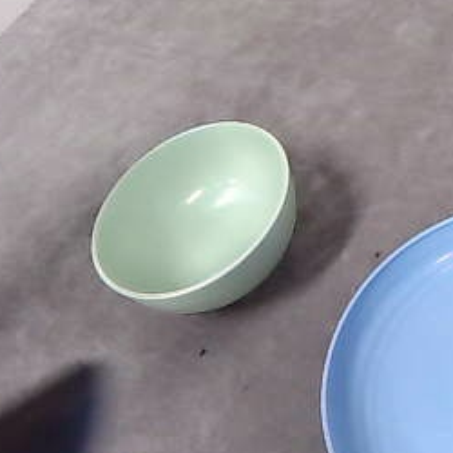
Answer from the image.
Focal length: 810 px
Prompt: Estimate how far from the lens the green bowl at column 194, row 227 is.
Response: 56.6 centimeters or so.

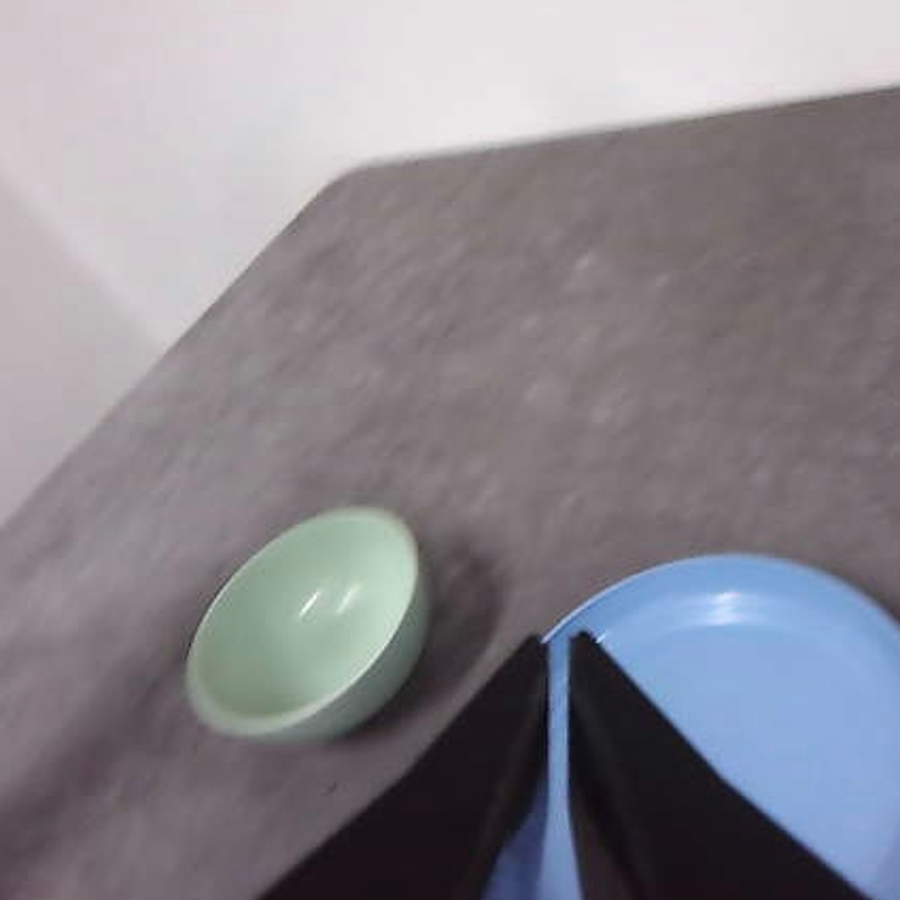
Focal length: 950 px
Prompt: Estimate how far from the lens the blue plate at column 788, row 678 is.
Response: 42.3 centimeters or so.

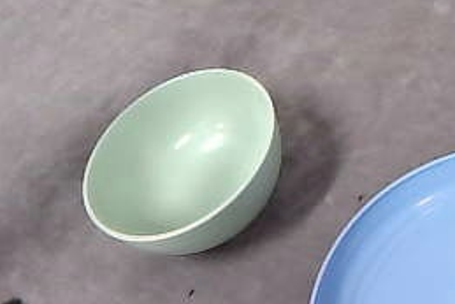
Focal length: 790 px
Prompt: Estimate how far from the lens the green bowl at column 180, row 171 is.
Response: 56.5 centimeters or so.

